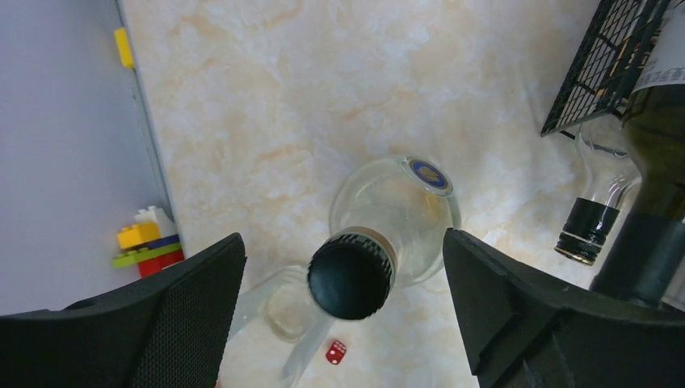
(1) Imagine someone sliding the black bottle cap near <350, 267> over to the dark green wine bottle. Right or left, in the image?
Solution: right
(2) Does the black bottle cap near <350, 267> measure less than 0.07m in width? Yes or no?
Solution: yes
(3) is the black bottle cap near <350, 267> farther from the camera than the dark green wine bottle or closer? one word please
Solution: closer
